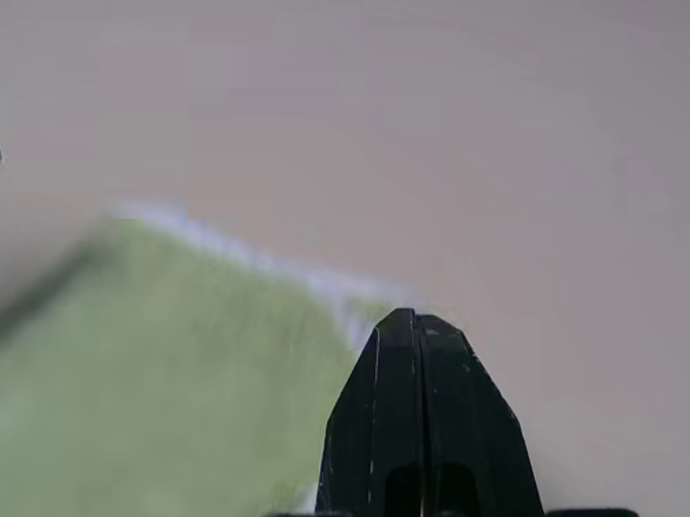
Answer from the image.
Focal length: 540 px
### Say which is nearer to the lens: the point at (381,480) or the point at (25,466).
The point at (381,480)

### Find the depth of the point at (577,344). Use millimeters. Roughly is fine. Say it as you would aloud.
Two hundred twenty-seven millimetres

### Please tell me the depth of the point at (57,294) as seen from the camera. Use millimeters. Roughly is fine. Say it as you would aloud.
Two hundred thirty-two millimetres

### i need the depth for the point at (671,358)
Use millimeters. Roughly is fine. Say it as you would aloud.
Two hundred twenty-two millimetres

